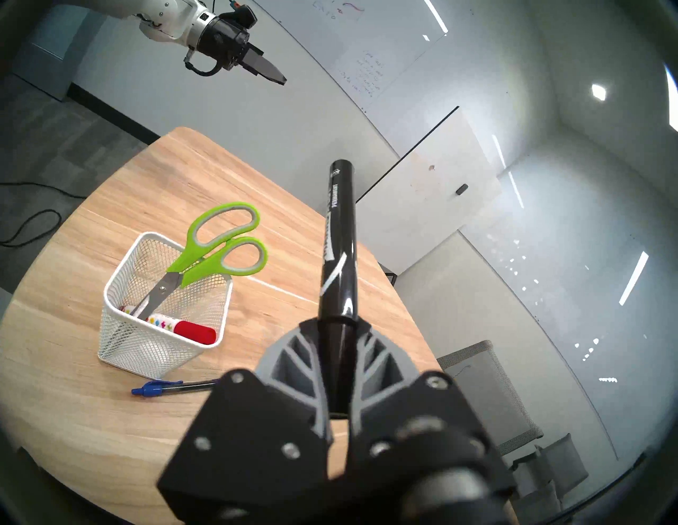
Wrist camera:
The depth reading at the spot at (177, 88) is 1.5 m.
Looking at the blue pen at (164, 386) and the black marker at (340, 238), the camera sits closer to the black marker.
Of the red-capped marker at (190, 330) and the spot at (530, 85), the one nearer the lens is the red-capped marker at (190, 330).
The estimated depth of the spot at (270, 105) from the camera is 1.8 m.
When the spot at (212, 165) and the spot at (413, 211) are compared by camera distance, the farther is the spot at (413, 211).
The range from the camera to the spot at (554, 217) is 2.3 m.
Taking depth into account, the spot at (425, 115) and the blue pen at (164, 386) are 2.5 m apart.
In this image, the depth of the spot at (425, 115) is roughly 2.1 m.
